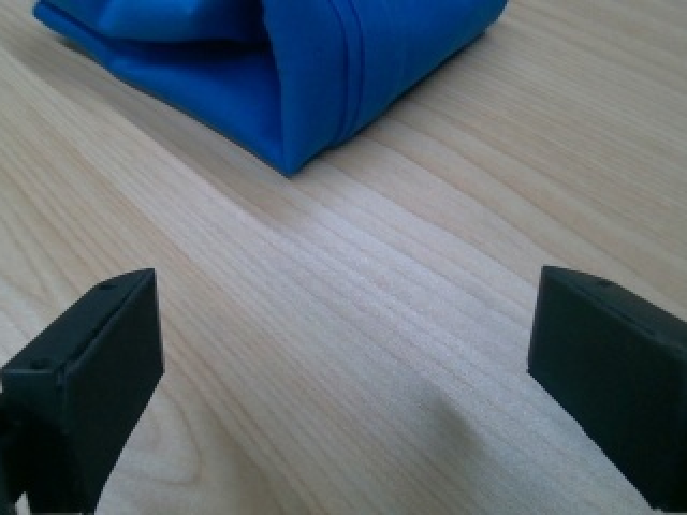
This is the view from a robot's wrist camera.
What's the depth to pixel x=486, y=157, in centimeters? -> About 16.9 cm
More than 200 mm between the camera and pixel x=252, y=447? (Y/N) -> N
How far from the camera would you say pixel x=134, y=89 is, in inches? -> About 6.8 in
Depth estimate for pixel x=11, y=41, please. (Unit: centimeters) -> About 18.3 cm
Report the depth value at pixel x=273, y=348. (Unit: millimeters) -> About 126 mm
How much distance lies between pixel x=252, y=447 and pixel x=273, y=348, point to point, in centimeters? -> About 2.6 cm
